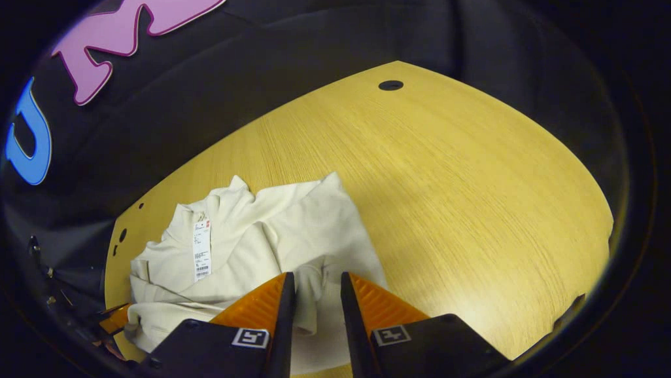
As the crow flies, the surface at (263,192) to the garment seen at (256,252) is 9.4 cm.
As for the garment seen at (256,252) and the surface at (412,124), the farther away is the surface at (412,124).
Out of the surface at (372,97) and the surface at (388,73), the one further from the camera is the surface at (388,73).
